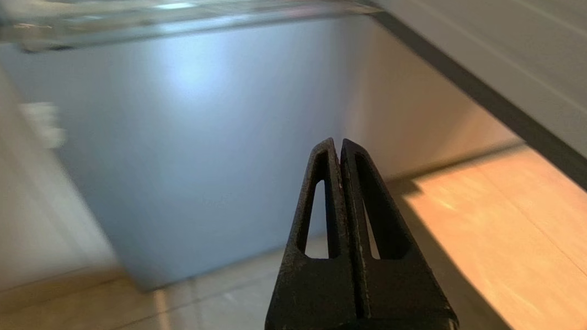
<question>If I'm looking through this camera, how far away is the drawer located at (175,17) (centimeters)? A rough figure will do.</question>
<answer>About 43 cm.</answer>
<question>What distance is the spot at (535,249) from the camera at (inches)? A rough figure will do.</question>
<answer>Roughly 47 in from the viewpoint.</answer>
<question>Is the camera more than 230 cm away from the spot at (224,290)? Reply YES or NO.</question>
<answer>NO</answer>
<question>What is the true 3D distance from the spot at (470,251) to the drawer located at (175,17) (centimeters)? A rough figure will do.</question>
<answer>Somewhere around 114 cm.</answer>
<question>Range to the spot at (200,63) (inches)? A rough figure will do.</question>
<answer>Estimated at 25 in.</answer>
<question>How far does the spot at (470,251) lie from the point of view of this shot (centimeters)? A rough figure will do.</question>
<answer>Close to 118 cm.</answer>
